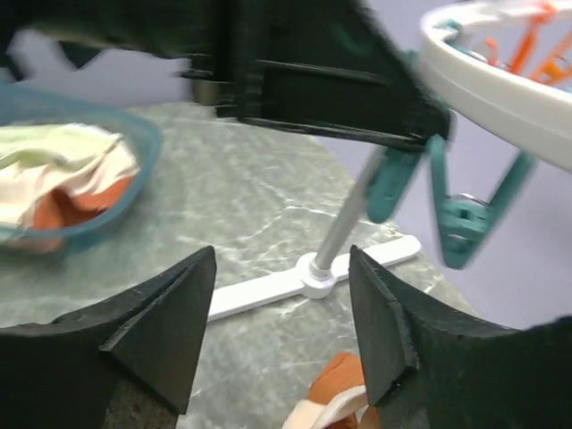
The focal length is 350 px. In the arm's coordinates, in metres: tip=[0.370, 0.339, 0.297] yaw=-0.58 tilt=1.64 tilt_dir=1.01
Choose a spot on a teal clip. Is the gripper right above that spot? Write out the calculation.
Teal clip: at (467, 219)
Going straight down, the gripper lands at: (222, 420)
Gap right in the picture ~ 0.067 m
Gap up in the picture ~ 0.002 m
Picture right, in the arm's axes = (cos(yaw), sin(yaw)) = (cos(-0.58), sin(-0.58)) = (0.836, -0.548)
Picture up, in the arm's axes = (-sin(yaw), cos(yaw)) = (0.548, 0.836)
Move = gap right * picture right + gap up * picture up = 0.067 * (0.836, -0.548) + 0.002 * (0.548, 0.836) = (0.057, -0.035) m
Goal = tip + move = (0.370, 0.339) + (0.057, -0.035) = (0.427, 0.304) m
Length of the move = sqrt(0.057**2 + (-0.035)**2) = 0.067 m
Lined up (within 0.02 m)? 0.067 >= 0.02, so no
